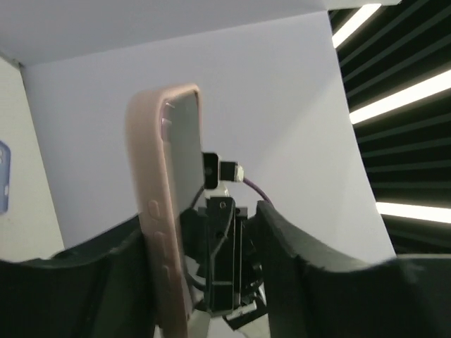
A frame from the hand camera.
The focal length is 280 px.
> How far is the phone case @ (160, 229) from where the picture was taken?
The depth is 9.4 cm.
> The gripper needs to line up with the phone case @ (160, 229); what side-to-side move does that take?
1.6 cm to the left, roughly.
